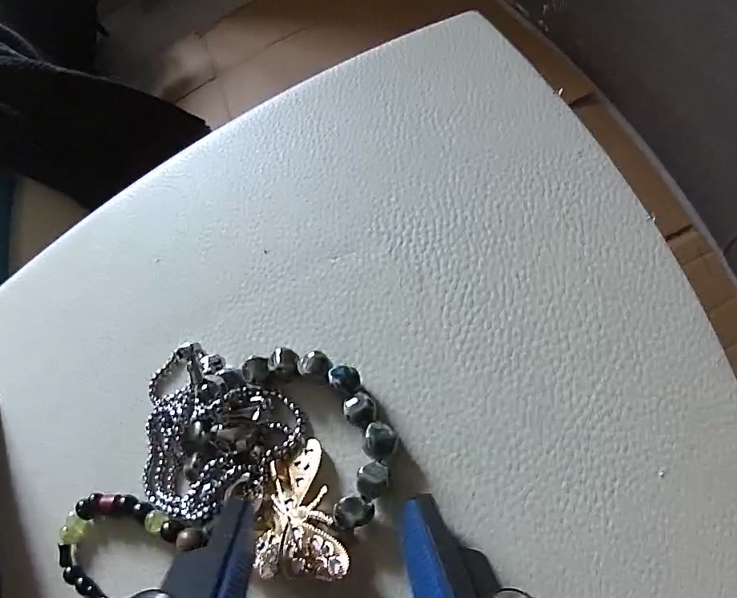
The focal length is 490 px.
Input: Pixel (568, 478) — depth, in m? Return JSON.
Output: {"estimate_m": 0.112}
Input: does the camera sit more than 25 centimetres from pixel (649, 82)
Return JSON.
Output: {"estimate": true}
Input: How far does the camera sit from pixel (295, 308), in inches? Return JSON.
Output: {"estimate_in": 6.0}
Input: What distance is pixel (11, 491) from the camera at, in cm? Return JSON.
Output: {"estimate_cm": 16.1}
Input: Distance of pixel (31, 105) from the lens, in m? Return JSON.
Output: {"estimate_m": 0.529}
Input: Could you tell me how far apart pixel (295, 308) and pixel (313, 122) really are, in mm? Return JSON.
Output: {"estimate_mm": 75}
